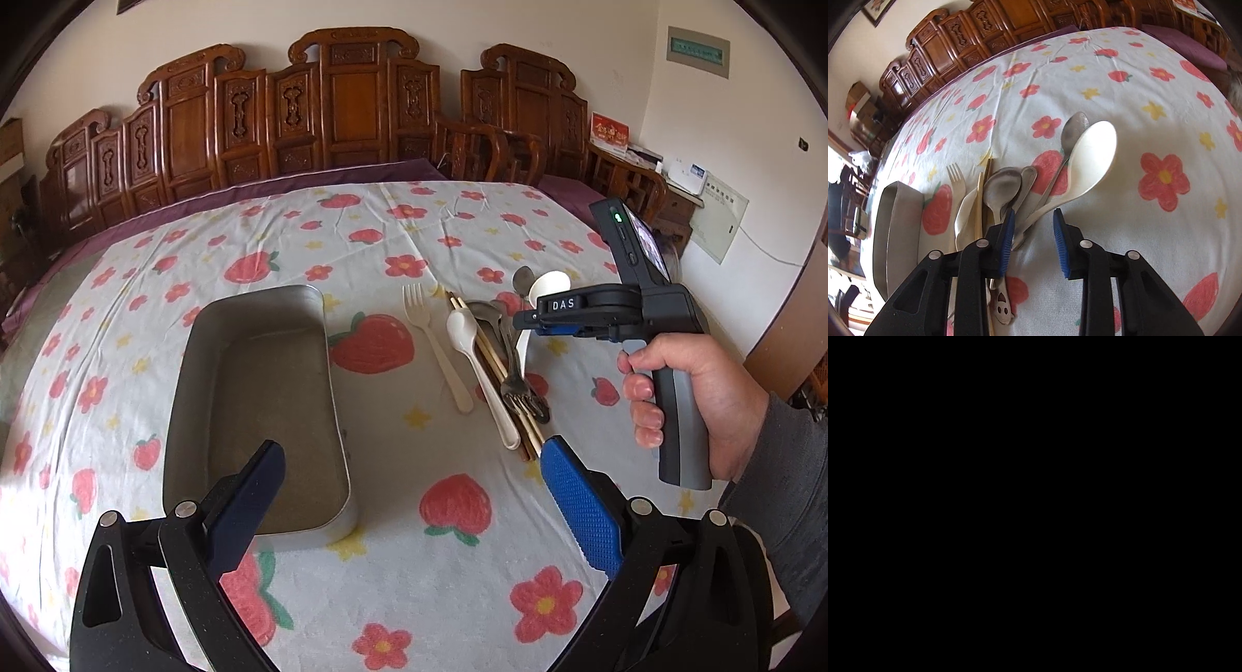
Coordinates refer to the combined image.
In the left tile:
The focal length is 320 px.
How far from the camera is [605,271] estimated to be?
0.439 metres

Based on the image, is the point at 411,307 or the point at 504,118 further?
the point at 504,118

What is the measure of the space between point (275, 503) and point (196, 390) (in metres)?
0.112

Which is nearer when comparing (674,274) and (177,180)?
(177,180)

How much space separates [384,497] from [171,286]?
0.412 meters

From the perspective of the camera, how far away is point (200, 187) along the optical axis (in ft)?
3.139

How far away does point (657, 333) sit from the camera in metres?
0.159

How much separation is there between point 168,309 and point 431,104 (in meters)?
1.246

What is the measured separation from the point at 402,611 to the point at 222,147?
1.437 meters

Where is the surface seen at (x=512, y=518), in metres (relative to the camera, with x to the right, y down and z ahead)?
(0.069, 0.117, 0.194)

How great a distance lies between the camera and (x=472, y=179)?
887 mm

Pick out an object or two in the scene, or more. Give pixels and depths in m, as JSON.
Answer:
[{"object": "small white spoon", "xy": [475, 362], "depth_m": 0.279}, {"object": "empty metal tray", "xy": [258, 388], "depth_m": 0.252}, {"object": "white fork", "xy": [440, 352], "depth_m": 0.295}]

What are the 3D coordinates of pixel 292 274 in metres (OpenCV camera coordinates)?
(-0.153, -0.099, 0.374)

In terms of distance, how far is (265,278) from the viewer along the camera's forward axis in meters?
0.365

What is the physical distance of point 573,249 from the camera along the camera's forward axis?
47.2 centimetres

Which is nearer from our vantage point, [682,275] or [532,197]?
[532,197]

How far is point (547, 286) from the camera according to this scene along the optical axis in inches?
13.12

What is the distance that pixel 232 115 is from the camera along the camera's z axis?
838mm
